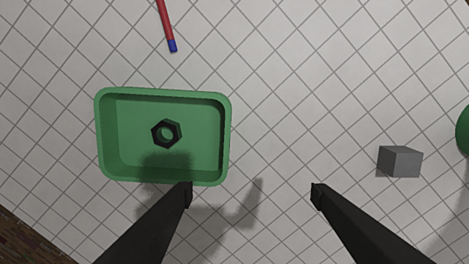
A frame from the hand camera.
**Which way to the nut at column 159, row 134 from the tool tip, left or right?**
left

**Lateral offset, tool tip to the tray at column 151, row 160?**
left 12.7 centimetres

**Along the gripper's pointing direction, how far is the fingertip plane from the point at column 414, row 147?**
13.7 centimetres

